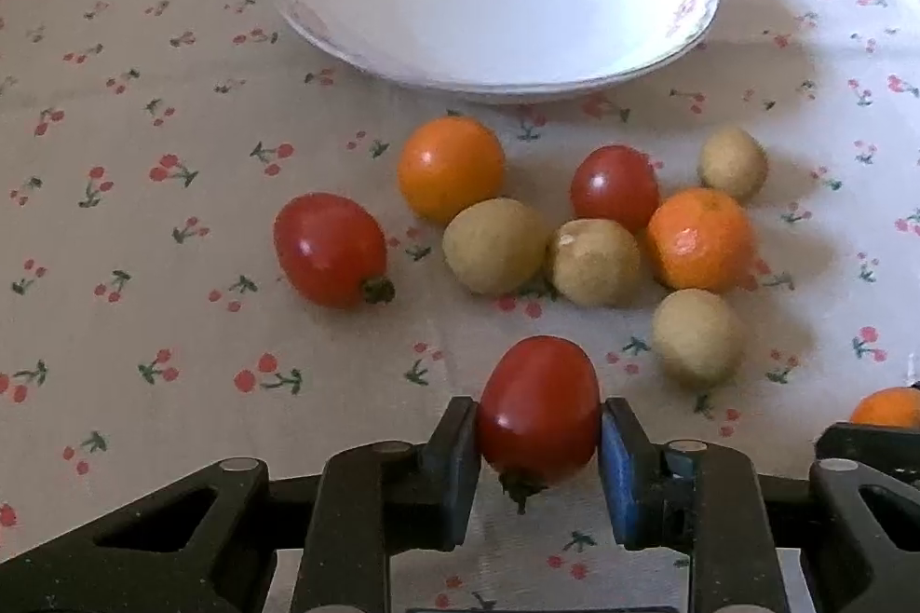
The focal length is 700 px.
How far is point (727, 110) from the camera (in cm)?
27.7
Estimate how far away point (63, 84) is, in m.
0.236
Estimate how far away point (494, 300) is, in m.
0.211
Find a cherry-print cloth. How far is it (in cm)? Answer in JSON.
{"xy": [34, 186], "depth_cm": 20.6}
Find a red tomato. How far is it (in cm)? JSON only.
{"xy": [539, 410], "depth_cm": 14.5}
